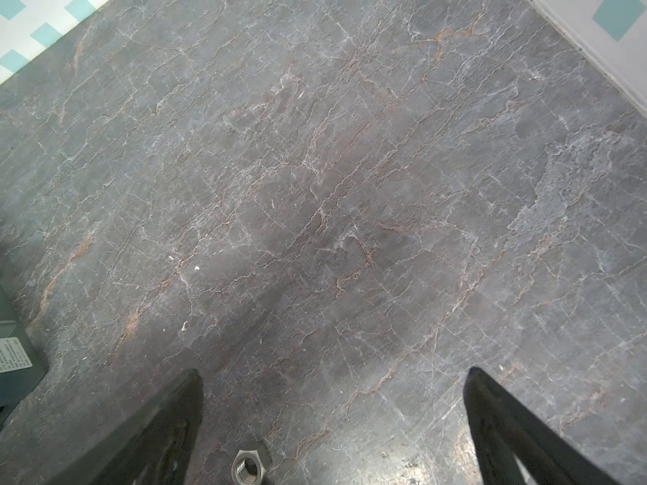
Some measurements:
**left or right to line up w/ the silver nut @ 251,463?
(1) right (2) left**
2

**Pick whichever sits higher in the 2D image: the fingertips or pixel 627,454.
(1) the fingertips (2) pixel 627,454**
1

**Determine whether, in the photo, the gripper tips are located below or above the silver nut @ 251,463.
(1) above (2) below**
1

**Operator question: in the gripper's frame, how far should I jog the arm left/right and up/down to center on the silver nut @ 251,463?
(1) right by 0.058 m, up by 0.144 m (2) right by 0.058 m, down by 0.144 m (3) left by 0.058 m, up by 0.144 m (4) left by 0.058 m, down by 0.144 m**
4

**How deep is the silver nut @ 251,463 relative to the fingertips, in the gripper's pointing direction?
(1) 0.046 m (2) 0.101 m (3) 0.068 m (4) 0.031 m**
1

